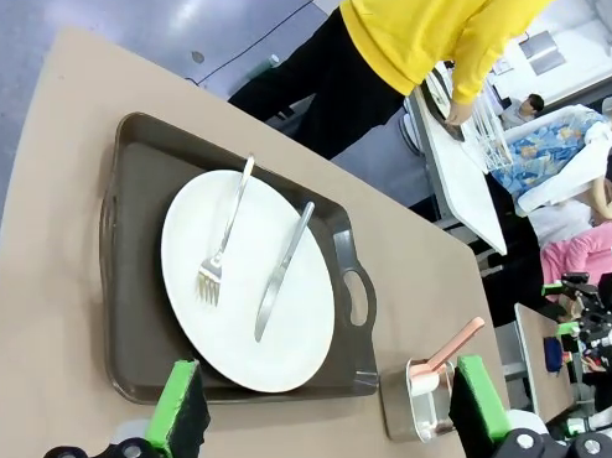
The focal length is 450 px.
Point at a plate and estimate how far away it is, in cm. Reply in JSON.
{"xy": [291, 350], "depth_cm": 50.1}
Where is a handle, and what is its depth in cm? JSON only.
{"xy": [250, 161], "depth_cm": 52.0}
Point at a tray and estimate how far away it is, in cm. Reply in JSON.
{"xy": [156, 155], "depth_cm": 45.7}
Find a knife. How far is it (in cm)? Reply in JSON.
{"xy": [275, 282], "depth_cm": 52.2}
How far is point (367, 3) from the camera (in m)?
1.035
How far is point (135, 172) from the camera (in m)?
0.429
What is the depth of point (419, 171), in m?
3.582
